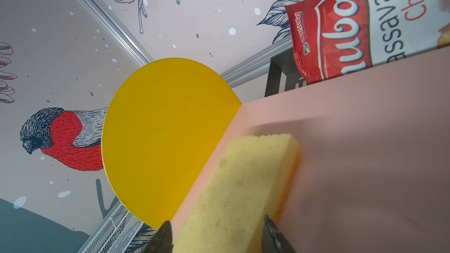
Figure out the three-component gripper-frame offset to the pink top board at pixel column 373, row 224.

Right by 7.7 cm, then up by 1.0 cm, then back by 0.4 cm

